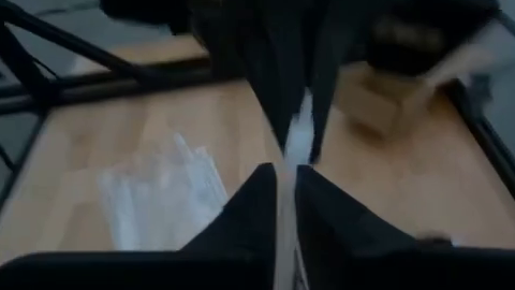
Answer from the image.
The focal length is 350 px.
Prompt: gripper has to go left to reach the small cardboard box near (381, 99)?
Response: No

Prompt: Robot, how far forward along the gripper's axis is the small cardboard box from your fingertips?
Response: 35.0 centimetres

